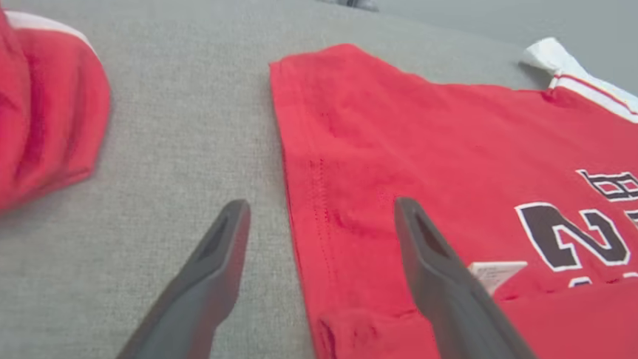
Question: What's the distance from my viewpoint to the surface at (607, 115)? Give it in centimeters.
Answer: 30.5 centimeters

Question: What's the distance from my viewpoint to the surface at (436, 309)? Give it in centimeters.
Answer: 7.9 centimeters

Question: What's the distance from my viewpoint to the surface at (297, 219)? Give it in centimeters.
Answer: 17.5 centimeters

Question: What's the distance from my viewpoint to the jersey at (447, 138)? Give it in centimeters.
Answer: 23.5 centimeters

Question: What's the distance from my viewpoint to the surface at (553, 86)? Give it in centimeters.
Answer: 30.3 centimeters

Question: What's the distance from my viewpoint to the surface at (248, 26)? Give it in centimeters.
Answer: 26.2 centimeters

